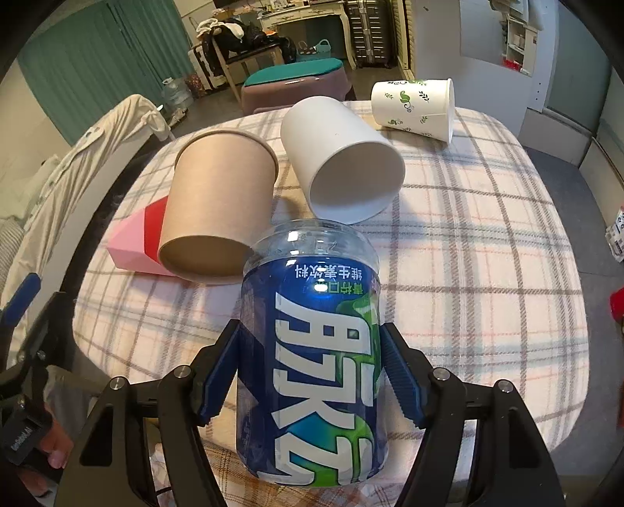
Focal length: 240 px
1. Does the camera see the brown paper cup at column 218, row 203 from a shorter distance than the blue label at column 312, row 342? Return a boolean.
False
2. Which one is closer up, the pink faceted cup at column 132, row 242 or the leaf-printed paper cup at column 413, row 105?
The pink faceted cup
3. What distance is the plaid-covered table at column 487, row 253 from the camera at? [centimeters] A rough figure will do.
Roughly 14 cm
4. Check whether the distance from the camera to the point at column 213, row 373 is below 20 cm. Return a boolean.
True
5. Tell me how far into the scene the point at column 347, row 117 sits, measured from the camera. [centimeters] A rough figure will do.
Roughly 14 cm
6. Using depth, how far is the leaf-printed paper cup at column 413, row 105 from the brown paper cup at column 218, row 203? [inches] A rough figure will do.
Roughly 8 in
